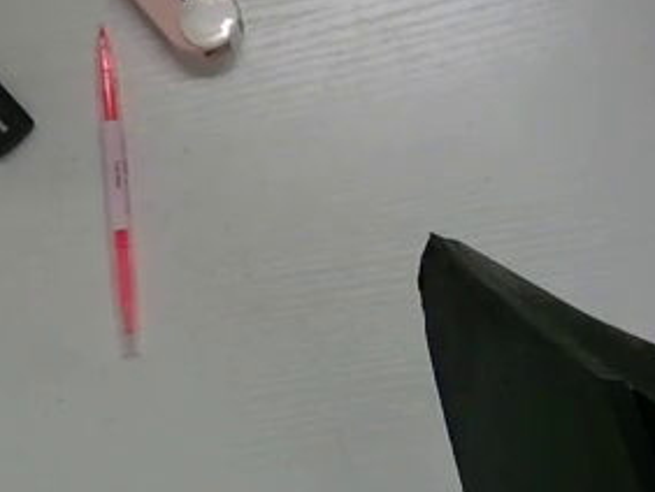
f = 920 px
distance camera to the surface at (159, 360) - 0.398 m
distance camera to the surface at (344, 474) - 0.402 m
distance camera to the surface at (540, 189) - 0.411 m
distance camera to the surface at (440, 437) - 0.405 m
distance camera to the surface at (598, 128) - 0.414 m
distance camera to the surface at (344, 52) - 0.408 m
